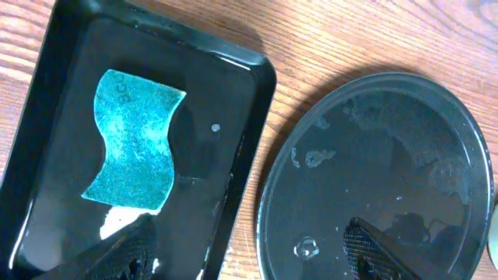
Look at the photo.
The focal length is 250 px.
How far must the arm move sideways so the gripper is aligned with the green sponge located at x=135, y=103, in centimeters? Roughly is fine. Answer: 10 centimeters left.
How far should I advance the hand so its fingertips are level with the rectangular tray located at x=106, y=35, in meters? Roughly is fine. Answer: 0.18 meters.
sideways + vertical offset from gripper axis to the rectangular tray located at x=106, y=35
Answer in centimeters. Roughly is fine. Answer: 13 centimeters left, then 6 centimeters up.
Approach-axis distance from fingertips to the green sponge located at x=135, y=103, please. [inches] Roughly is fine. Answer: 5 inches.
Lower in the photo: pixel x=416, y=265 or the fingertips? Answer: Pixel x=416, y=265.
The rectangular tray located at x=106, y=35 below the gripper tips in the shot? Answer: No.
